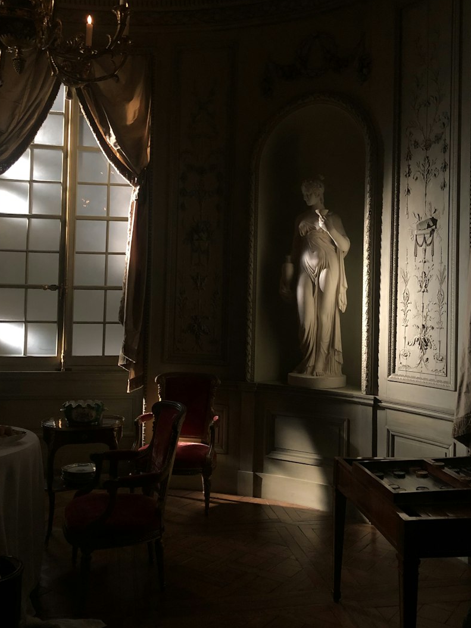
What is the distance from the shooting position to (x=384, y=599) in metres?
3.33

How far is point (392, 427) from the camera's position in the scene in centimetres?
440

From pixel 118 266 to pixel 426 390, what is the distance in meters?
2.74

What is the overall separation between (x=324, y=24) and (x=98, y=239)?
249cm

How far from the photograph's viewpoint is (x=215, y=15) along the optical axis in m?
5.18

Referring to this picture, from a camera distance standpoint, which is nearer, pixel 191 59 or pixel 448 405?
pixel 448 405

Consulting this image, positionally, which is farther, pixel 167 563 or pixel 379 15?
pixel 379 15

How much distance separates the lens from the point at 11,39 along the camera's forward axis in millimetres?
2725

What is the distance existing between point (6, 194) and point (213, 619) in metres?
3.72

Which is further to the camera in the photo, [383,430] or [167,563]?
[383,430]

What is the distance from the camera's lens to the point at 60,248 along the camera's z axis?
17.7 ft

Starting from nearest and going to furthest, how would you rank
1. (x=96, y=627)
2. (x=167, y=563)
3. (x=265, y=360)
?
1. (x=96, y=627)
2. (x=167, y=563)
3. (x=265, y=360)

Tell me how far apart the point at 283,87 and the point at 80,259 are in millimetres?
2172

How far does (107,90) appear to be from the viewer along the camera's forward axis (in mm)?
5208

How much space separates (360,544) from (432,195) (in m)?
2.26

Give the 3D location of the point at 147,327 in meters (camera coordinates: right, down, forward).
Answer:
(-0.71, 0.11, 5.29)

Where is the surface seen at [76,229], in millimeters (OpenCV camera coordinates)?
(-1322, -703, 5435)

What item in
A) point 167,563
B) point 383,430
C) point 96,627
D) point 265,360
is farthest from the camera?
point 265,360

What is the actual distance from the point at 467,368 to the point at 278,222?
86.4 inches

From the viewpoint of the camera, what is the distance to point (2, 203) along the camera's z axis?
5.33 metres

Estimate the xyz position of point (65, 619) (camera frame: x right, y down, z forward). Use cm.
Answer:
(-77, 138, 303)

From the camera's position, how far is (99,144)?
5265 mm

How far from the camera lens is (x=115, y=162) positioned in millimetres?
5246
